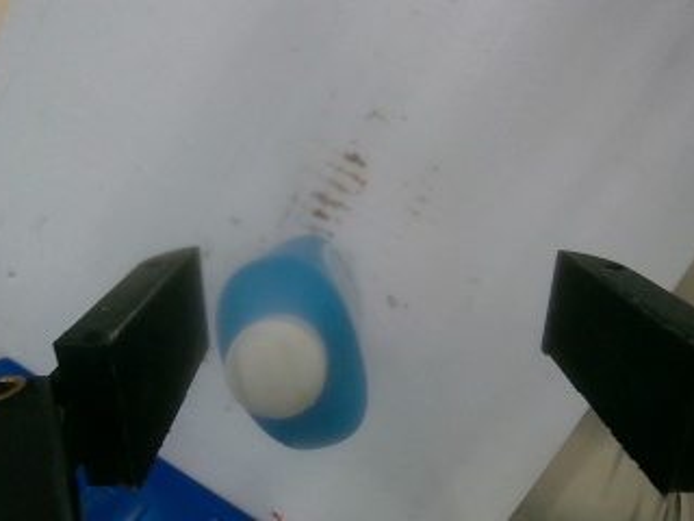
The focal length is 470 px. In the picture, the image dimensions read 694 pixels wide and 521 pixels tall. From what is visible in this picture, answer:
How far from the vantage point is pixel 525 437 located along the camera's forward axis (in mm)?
345

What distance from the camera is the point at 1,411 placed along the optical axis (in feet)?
0.202

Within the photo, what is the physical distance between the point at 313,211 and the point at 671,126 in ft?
0.824

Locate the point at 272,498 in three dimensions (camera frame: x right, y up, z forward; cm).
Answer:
(-5.7, -17.9, 35.1)

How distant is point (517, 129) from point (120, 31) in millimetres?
286

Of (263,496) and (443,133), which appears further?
(263,496)

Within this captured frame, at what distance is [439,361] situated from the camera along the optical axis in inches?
13.43

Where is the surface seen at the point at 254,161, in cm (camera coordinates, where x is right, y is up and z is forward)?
(-6.5, 7.0, 33.0)

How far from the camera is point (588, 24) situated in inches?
12.66

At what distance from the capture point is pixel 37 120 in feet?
1.082

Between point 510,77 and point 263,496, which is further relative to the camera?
point 263,496

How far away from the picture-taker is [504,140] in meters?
0.328

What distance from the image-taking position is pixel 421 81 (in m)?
0.325

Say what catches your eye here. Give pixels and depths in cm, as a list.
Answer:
- bottle (296, 348): 14.5 cm

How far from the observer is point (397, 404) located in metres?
0.344

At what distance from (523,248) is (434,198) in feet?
0.235

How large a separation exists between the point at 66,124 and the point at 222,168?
0.388 ft
